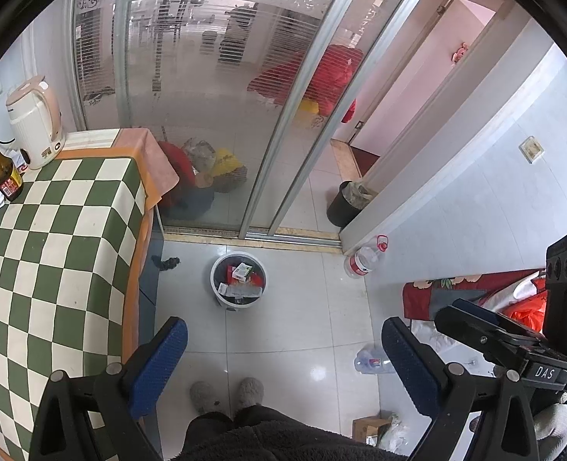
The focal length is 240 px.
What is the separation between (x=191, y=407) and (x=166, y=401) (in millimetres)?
123

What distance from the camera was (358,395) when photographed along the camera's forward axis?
3.507 feet

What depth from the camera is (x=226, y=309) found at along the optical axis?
1.11 meters

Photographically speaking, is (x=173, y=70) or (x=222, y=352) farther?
(x=222, y=352)

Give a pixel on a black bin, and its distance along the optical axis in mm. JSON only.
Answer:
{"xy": [345, 203], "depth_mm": 1467}

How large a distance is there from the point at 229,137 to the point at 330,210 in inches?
39.85

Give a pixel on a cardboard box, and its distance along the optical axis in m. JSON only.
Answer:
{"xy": [369, 426], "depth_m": 0.873}

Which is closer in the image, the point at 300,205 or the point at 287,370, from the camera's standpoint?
the point at 287,370

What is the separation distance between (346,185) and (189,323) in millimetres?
1261

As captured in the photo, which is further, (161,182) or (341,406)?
(341,406)

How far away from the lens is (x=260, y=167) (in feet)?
2.93

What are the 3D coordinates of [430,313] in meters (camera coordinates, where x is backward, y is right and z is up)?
(-0.831, 0.639, -0.344)

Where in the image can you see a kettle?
(34, 122)

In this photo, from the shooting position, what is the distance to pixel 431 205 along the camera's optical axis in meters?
1.02

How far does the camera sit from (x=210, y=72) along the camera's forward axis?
544mm

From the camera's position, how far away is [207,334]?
100.8 centimetres

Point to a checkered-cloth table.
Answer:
(49,257)

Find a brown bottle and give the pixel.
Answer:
[4, 169]

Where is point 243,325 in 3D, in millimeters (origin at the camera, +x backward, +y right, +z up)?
(-1094, -198, -471)

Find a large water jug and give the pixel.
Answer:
(363, 259)

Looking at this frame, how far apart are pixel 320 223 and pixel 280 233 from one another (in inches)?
12.64

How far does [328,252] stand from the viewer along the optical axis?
149.6 centimetres

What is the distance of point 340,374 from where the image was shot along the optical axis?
1.11 m
